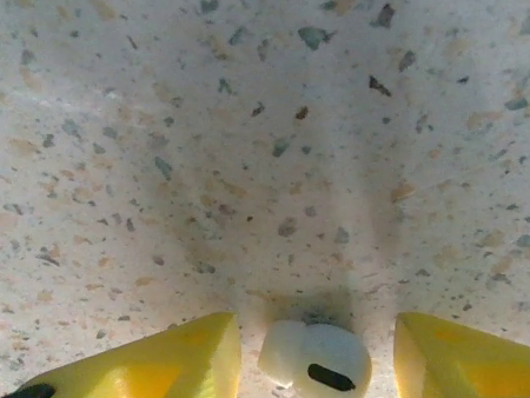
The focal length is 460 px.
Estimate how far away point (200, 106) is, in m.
0.07
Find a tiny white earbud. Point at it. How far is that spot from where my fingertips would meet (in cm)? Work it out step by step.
Where the fingertips would meet: pixel (317, 336), depth ≈ 9.3 cm
Tiny white earbud: pixel (311, 367), depth ≈ 8.6 cm
Ahead = object depth − fingertip depth = 8.6 − 9.3 = -0.7 cm
Right of the fingertips ≈ -0.1 cm
Down from the fingertips ≈ 0.3 cm
Total distance = √(ahead² + right² + down²) = √((-0.7)² + (-0.1)² + 0.3²) = 0.8 cm
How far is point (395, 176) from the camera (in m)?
0.07
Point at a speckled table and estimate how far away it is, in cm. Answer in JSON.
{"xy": [285, 53], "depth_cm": 6.5}
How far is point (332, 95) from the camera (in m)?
0.07
